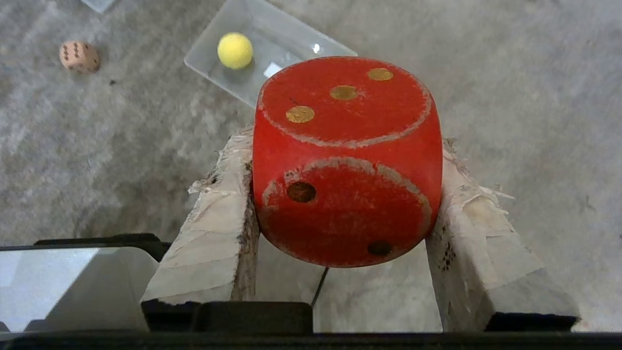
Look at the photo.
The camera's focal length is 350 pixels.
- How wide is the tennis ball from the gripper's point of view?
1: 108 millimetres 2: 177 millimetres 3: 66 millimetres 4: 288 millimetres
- 3
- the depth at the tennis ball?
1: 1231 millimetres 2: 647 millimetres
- 2
